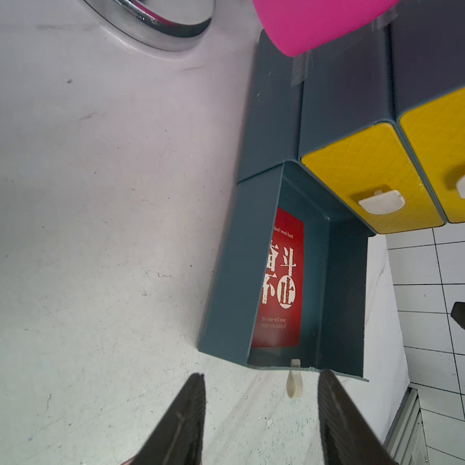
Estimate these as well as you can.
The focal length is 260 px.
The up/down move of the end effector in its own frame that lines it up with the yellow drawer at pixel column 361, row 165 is 3.8 cm up.
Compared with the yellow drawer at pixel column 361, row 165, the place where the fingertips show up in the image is lower.
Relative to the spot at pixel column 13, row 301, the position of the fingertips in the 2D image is lower.
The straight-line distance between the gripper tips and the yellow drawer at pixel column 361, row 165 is 17.7 cm.
